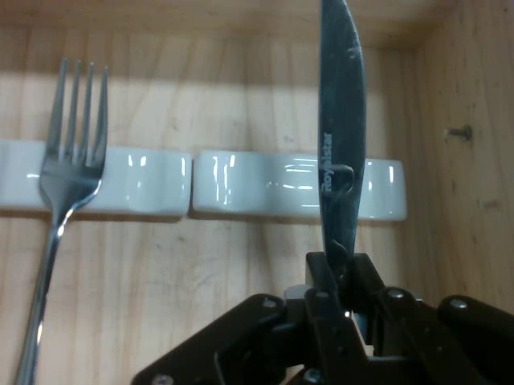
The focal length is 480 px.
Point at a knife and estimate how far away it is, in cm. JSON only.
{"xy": [340, 121], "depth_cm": 16.9}
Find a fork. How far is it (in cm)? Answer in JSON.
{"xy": [68, 177], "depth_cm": 23.4}
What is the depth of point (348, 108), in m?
0.168
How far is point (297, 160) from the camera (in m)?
0.259
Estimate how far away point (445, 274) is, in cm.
26.1
